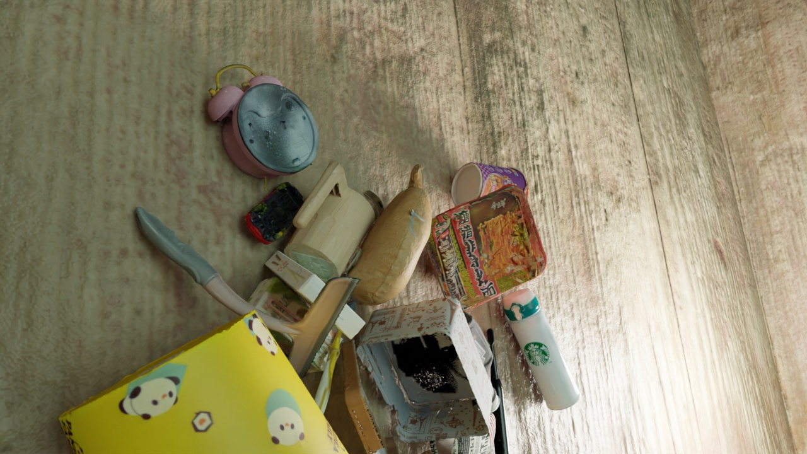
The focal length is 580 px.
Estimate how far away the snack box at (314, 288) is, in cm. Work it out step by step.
Edges: (272, 254), (359, 331)
Real size across the view ≈ 13.5 cm
Size in the image = √((359 − 272)² + (331 − 254)²) = 116 px
Depth = focal length × real size / size in the image = 580 × 13.5 / 116 = 67.5 cm
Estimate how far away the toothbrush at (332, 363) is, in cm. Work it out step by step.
Edges: (350, 298), (319, 407)
Real size across the view ≈ 13.5 cm
Size in the image = √((350 − 319)² + (407 − 298)²) = 113 px
Depth = focal length × real size / size in the image = 580 × 13.5 / 113 = 69.3 cm
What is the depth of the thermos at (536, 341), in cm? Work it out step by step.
Edges: (514, 291), (566, 408)
Real size across the view ≈ 23.1 cm
Size in the image = √((566 − 514)² + (408 − 291)²) = 128 px
Depth = focal length × real size / size in the image = 580 × 23.1 / 128 = 104.7 cm
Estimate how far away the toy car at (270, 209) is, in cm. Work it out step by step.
Edges: (252, 235), (300, 192)
Real size across the view ≈ 8.2 cm
Size in the image = √((300 − 252)² + (235 − 192)²) = 64 px
Depth = focal length × real size / size in the image = 580 × 8.2 / 64 = 74.3 cm
